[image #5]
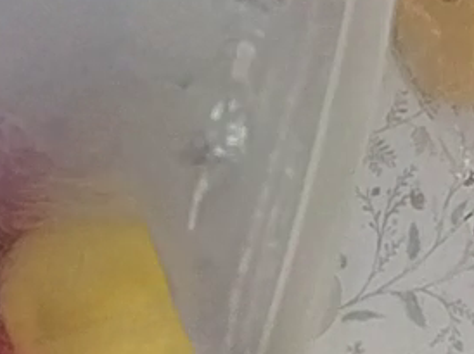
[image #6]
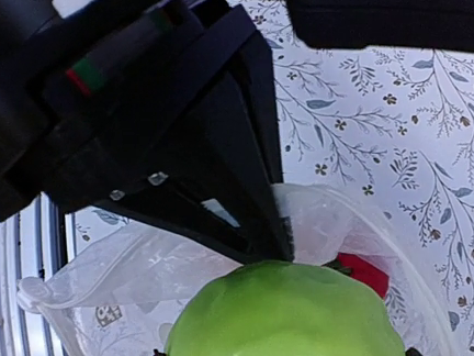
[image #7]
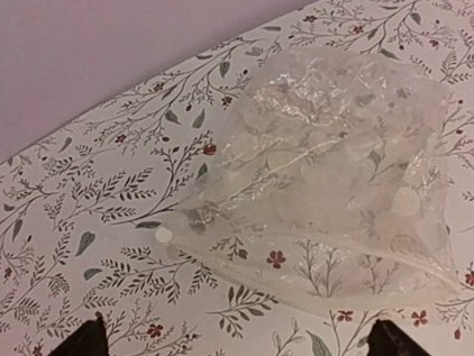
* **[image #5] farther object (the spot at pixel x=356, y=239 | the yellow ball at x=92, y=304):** The spot at pixel x=356, y=239
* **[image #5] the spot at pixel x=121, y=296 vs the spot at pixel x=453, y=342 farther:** The spot at pixel x=453, y=342
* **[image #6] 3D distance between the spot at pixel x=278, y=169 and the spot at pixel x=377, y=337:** 58 millimeters
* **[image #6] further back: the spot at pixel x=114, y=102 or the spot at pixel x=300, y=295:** The spot at pixel x=300, y=295
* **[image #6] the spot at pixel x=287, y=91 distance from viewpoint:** 430 millimeters
